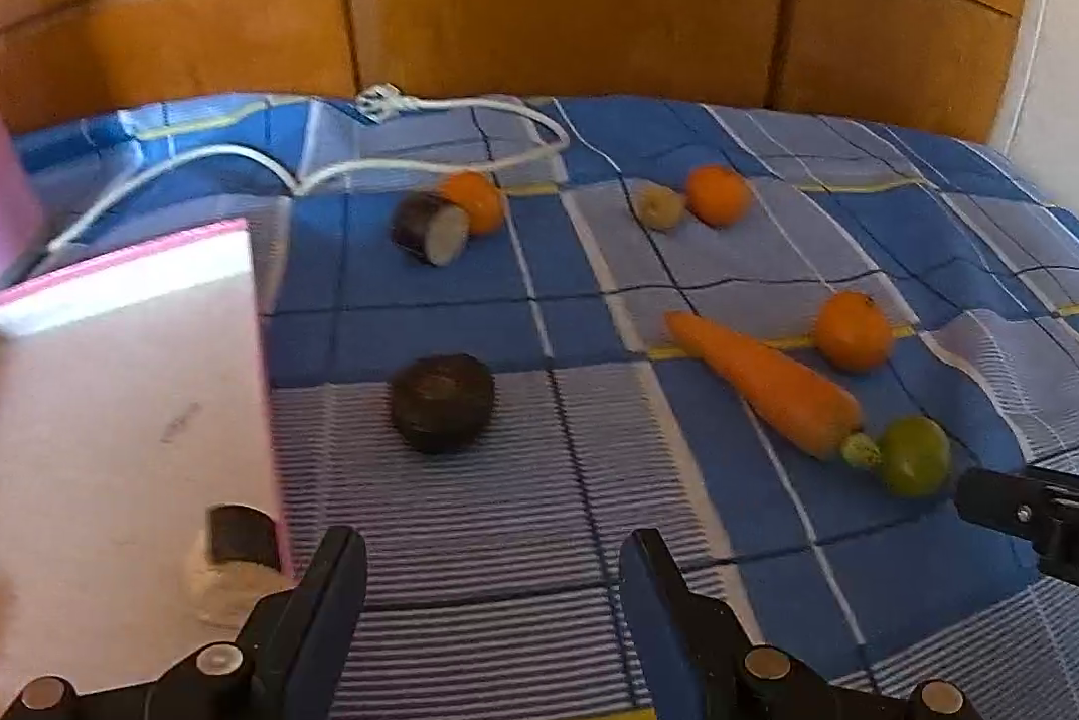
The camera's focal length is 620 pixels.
Input: Of the dark round fruit at (441, 402) and the green fruit at (914, 454), how many sit further left in the photo than the green fruit at (914, 454): none or one?
Output: one
Input: Would pulling the carrot toward the dark round fruit at (441, 402) mean dragging it to the left in the image?
Output: yes
Input: If the photo is revealed on screen with a downward wipe, which of the small tan fruit at (659, 205) or the dark round fruit at (441, 402) shows up first?
Output: the small tan fruit
Input: Discarding the one that sits lower in the picture, which of the green fruit at (914, 454) or the small tan fruit at (659, 205) is kept?
Output: the small tan fruit
Input: Suppose the green fruit at (914, 454) gets nudged to the left in the picture; would it end up more centred?
Output: yes
